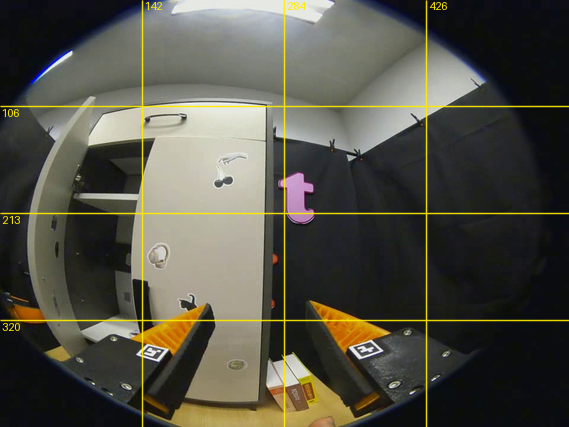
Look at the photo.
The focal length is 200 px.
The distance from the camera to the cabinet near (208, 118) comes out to 37.5 cm.
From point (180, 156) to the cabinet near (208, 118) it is 14.4 cm.
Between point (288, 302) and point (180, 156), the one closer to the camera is point (180, 156).
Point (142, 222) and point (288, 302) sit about 67.4 cm from each other.
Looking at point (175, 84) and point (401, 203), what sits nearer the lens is point (401, 203).
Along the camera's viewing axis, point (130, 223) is 51.7 cm out.
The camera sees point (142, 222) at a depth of 27.0 cm.
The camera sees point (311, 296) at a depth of 76.8 cm.
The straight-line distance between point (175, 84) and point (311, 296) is 223.5 cm.
